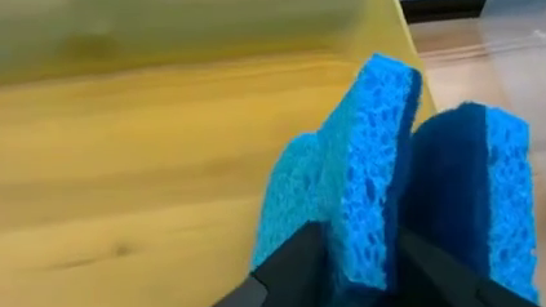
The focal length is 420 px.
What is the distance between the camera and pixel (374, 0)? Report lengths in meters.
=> 0.194 meters.
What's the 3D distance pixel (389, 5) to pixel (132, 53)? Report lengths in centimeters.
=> 13.2 centimeters.
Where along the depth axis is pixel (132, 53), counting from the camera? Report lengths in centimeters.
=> 22.9 centimeters.
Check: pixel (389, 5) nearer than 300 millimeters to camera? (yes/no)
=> Yes.
